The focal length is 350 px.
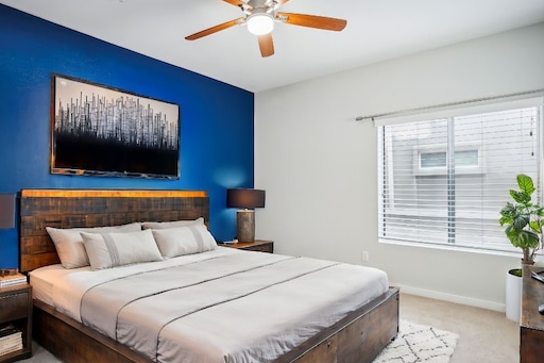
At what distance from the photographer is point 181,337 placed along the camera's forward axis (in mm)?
1560

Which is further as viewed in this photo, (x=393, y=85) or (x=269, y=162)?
(x=269, y=162)

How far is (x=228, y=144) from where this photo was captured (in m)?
5.02

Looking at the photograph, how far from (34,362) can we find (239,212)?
9.34 feet

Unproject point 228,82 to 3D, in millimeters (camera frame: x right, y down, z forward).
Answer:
(-628, -1421, 4997)

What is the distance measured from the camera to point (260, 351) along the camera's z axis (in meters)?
1.60

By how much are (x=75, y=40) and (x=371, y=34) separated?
9.56 feet

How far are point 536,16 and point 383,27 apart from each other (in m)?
1.33

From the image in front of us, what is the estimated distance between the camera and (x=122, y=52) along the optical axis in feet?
12.1

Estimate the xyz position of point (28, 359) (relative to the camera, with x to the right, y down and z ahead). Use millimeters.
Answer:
(-1755, 1277, 2349)

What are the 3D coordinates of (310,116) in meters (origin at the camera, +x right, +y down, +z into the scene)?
(0.53, -0.91, 4.92)

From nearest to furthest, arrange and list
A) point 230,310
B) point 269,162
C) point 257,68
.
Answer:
point 230,310 → point 257,68 → point 269,162

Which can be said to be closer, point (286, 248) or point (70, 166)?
point (70, 166)

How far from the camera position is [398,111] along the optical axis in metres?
4.21

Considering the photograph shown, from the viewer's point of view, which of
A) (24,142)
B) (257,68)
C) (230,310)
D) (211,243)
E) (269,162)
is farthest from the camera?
(269,162)

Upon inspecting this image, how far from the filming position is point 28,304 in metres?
2.40

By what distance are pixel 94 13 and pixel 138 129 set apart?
3.95 ft

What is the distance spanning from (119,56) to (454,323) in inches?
168

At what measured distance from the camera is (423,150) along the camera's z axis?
4186 mm

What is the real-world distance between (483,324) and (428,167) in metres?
1.72

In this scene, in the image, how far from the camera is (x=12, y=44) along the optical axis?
287 centimetres

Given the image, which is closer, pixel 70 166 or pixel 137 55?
pixel 70 166

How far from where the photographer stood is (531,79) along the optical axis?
3475 mm
